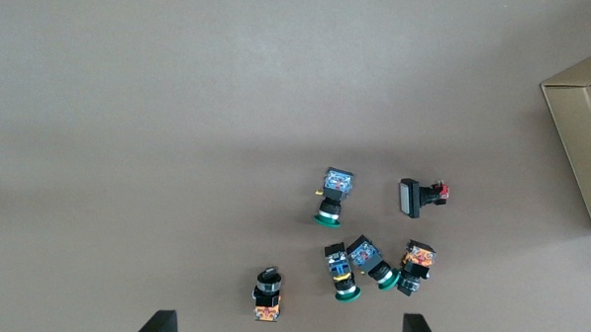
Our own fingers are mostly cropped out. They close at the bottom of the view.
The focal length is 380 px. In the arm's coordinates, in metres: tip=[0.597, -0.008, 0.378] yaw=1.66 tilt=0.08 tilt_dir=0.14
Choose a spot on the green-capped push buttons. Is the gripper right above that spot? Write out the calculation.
Green-capped push buttons: at (341, 267)
Spot straight below the gripper: (307, 173)
Offset right in the picture ≈ 0.044 m
Offset up in the picture ≈ -0.125 m
Picture right, in the arm's axes = (cos(yaw), sin(yaw)) = (cos(1.66), sin(1.66)) = (-0.089, 0.996)
Picture up, in the arm's axes = (-sin(yaw), cos(yaw)) = (-0.996, -0.089)
Move = offset right × picture right + offset up × picture up = 0.044 × (-0.089, 0.996) + (-0.125) × (-0.996, -0.089) = (0.121, 0.055) m
Target = tip + move = (0.597, -0.008) + (0.121, 0.055) = (0.718, 0.047) m
Distance to move = √(0.121² + 0.055²) = 0.133 m
Lined up (within 0.02 m)? 0.133 ≥ 0.02, so no
